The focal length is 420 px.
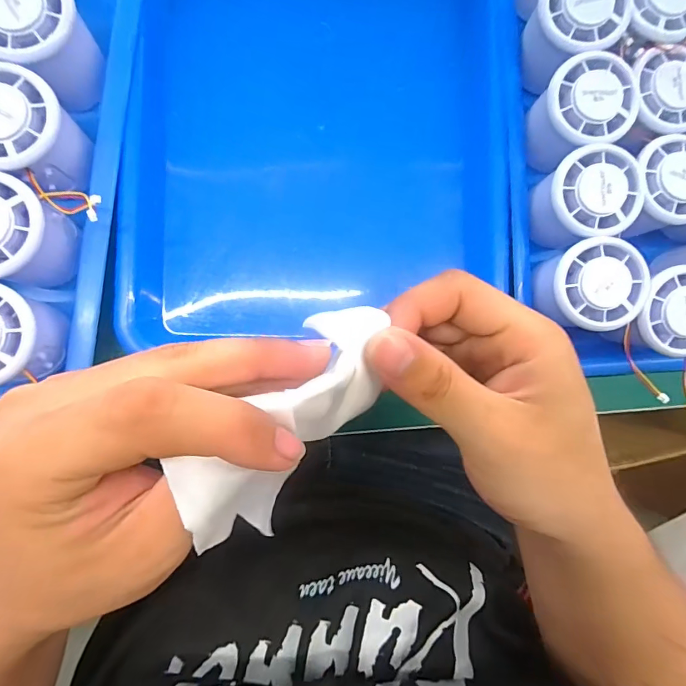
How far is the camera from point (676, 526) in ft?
1.988

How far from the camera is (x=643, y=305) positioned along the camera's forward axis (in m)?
0.255

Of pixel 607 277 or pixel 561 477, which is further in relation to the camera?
pixel 607 277

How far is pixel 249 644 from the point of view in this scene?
26.0 cm

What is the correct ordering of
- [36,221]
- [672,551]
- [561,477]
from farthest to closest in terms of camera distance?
[672,551] > [36,221] > [561,477]

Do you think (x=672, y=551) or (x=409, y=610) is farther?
(x=672, y=551)

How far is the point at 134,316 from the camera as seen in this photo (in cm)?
25.8

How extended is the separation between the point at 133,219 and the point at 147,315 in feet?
0.195

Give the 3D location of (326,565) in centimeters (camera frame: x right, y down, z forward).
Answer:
(-1.2, 15.6, 29.2)

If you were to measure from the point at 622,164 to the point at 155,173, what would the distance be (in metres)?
0.292

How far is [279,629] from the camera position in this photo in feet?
0.869

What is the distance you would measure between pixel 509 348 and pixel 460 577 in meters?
0.218

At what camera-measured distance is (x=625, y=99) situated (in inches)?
10.02

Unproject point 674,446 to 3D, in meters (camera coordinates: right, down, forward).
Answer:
(0.543, 0.169, 0.682)

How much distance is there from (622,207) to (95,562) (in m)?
0.316

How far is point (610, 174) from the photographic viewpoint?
25.0cm

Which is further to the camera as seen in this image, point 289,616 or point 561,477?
point 289,616

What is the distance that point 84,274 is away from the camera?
0.243m

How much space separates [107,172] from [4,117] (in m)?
0.050

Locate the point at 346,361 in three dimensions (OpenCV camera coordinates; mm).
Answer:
(1, 7, 152)

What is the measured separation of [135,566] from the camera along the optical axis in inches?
5.19

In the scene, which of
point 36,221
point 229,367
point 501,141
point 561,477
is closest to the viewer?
point 229,367

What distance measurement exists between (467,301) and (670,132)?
0.720 feet
